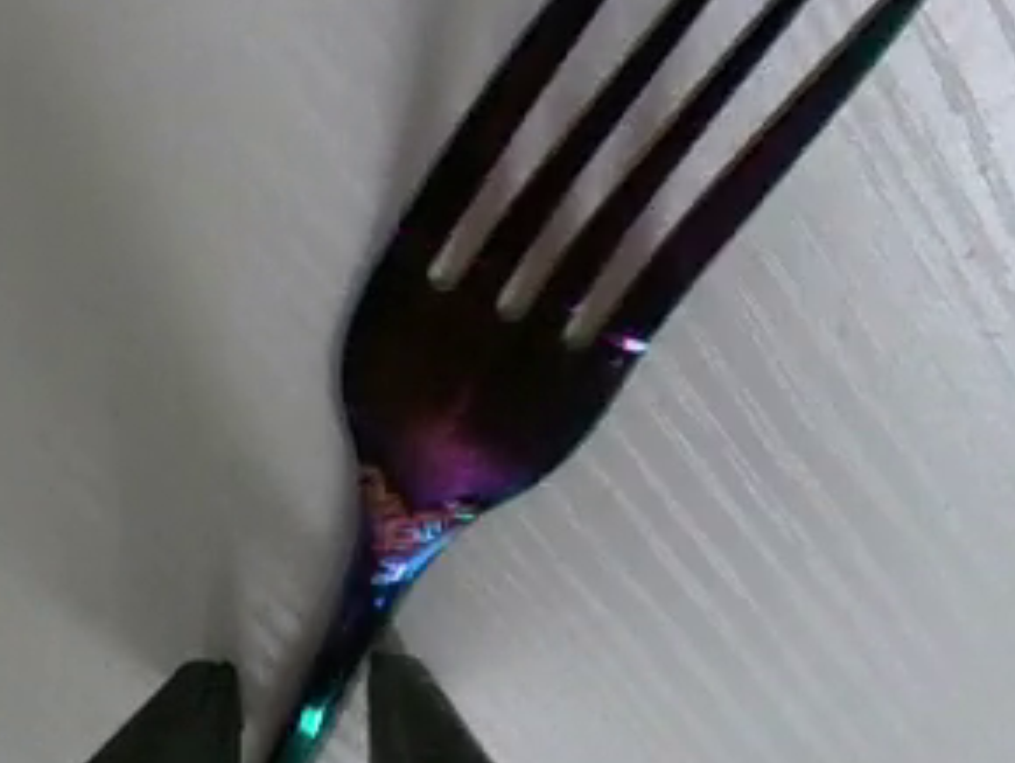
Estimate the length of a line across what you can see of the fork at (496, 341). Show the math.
True size ≈ 2.4 cm
Edge pixels: (382, 254), (596, 418)
Apparent size = √((596 - 382)² + (418 - 254)²) = 270 px
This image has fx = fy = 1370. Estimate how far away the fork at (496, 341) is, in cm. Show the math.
Distance = focal length · true size / apparent size = 1370 · 2.4 / 270 = 12.2 cm
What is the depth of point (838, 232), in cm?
11.8
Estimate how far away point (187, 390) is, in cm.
12.8
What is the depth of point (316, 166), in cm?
11.7
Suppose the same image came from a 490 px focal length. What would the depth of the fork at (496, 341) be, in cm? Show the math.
Distance = focal length · true size / apparent size = 490 · 2.4 / 270 = 4.4 cm
